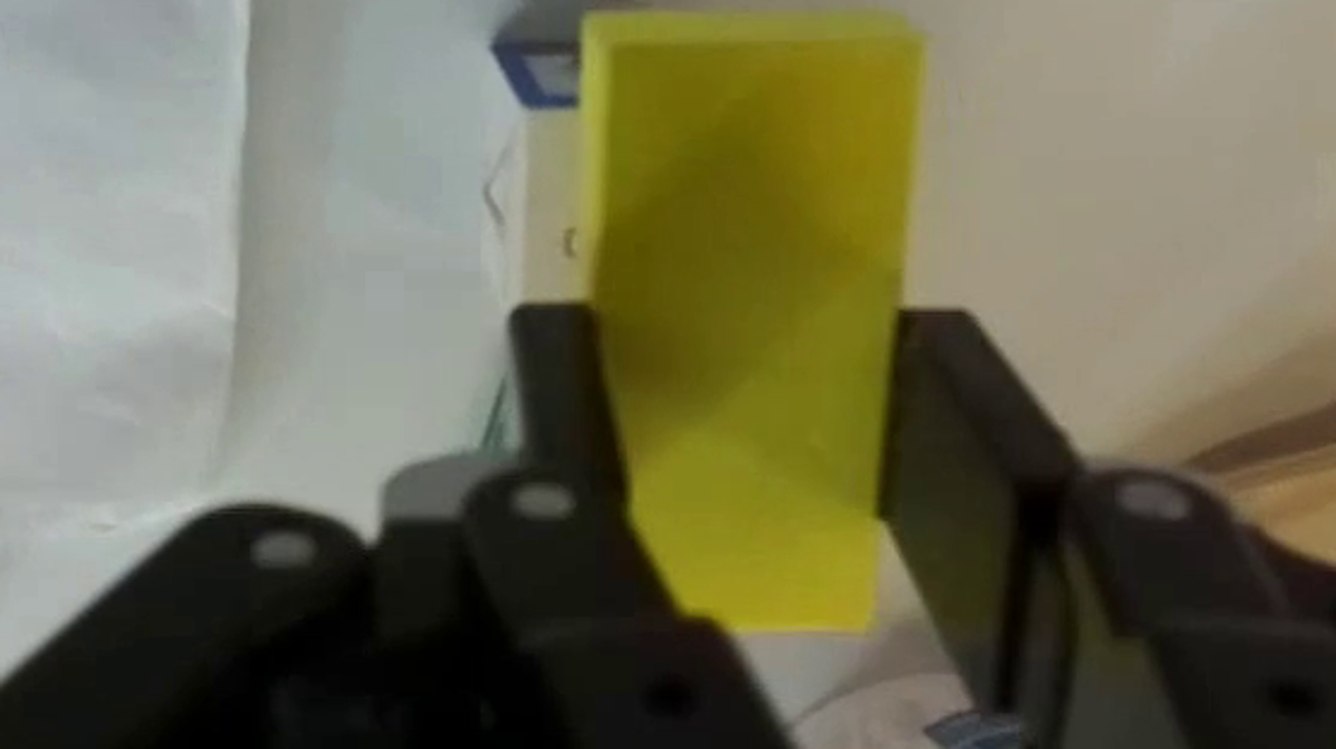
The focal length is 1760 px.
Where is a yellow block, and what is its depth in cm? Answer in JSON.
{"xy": [750, 111], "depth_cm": 15.9}
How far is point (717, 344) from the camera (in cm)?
16.5
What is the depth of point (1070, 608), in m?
0.12
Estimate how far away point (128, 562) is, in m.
0.25
